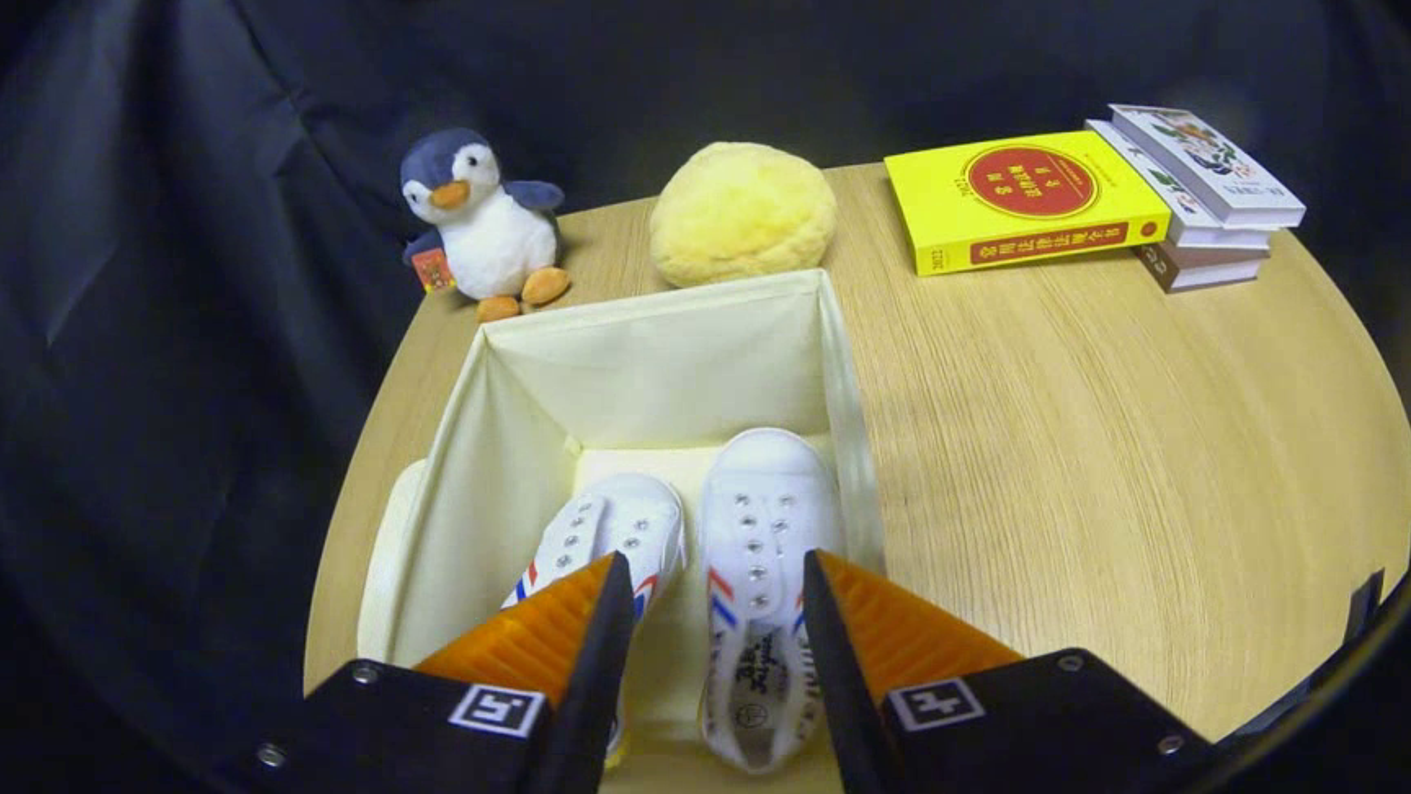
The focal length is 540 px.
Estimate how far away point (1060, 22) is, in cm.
44.8
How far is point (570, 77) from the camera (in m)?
0.607
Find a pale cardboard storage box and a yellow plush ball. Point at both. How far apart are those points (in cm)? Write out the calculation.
Pale cardboard storage box: pixel (605, 386), depth ~ 30.7 cm
Yellow plush ball: pixel (742, 214), depth ~ 40.4 cm
Gap in the image plane ~ 16.7 cm
Depth gap = 40.4 - 30.7 = 9.7 cm
Straight-line distance = sqrt(gap in the image plane**2 + depth gap**2) = sqrt(16.7**2 + 9.7**2) = 19.3 cm
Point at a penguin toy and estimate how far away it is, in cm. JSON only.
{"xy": [495, 236], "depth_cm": 47.9}
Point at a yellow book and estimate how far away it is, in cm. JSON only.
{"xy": [1026, 198], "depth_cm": 41.8}
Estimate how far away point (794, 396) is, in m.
0.306
